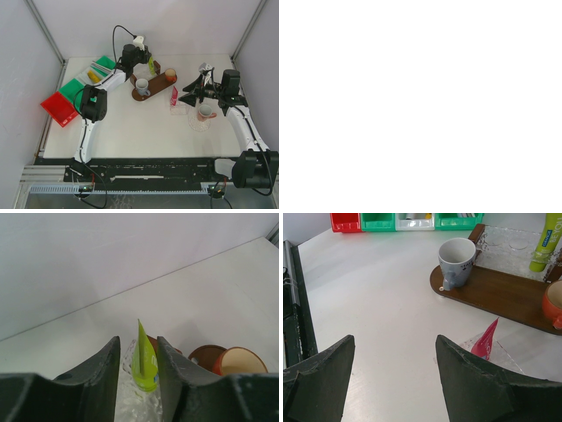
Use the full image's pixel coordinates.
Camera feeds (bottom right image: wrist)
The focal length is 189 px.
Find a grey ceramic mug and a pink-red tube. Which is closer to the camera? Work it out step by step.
Grey ceramic mug: pixel (456, 256), depth ≈ 38.4 cm
Pink-red tube: pixel (484, 341), depth ≈ 24.2 cm
Comparison: 24.2 < 38.4
Answer: pink-red tube
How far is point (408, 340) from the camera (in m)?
0.41
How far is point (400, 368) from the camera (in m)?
0.39
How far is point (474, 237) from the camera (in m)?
0.41
